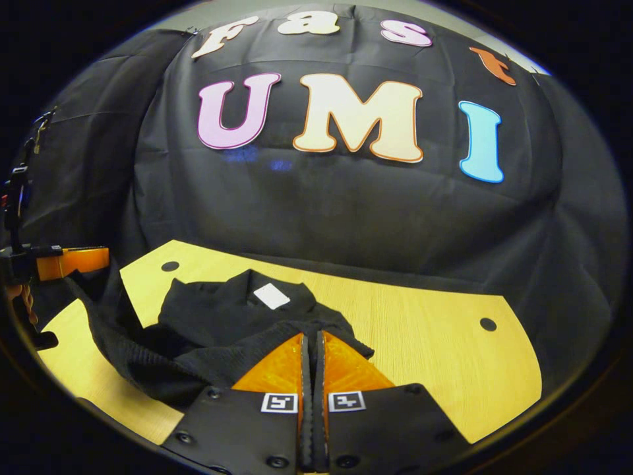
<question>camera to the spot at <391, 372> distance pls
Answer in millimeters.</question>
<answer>Maybe 241 mm.</answer>
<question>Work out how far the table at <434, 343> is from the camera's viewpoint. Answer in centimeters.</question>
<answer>29.6 cm.</answer>
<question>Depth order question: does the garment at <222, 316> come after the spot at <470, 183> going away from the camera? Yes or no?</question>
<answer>No</answer>
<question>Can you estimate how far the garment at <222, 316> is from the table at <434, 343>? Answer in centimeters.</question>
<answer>Roughly 37.6 cm in a straight line.</answer>
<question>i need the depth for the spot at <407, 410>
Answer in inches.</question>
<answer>Estimated at 1.8 in.</answer>
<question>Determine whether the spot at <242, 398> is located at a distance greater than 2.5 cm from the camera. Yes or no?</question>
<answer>Yes</answer>
